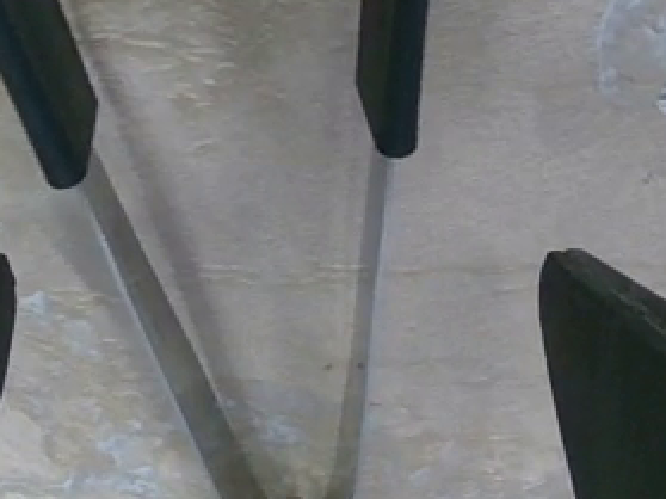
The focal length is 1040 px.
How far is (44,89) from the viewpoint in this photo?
131mm

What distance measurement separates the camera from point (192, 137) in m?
0.158

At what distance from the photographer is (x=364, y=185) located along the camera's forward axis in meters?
0.168

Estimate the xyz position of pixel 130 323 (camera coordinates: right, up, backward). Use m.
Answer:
(-0.035, -0.013, -0.181)

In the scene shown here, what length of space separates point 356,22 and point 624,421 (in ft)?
0.220

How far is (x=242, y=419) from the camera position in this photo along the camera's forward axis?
0.200m

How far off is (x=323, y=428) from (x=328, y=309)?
0.102 ft

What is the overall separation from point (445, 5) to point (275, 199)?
0.042 m

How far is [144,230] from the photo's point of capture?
6.63 inches

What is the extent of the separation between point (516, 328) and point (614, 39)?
0.196 ft

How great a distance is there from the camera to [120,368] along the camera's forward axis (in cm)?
18.8

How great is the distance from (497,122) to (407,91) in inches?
0.77

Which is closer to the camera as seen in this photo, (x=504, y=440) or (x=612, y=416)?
(x=612, y=416)

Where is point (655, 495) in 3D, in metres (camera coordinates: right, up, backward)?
(0.032, -0.024, -0.108)

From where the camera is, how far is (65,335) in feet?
0.593

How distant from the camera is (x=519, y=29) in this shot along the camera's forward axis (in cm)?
15.4

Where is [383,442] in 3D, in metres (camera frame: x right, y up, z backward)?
(0.010, -0.038, -0.210)

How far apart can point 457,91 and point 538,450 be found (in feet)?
0.294

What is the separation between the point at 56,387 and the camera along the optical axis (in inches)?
7.42
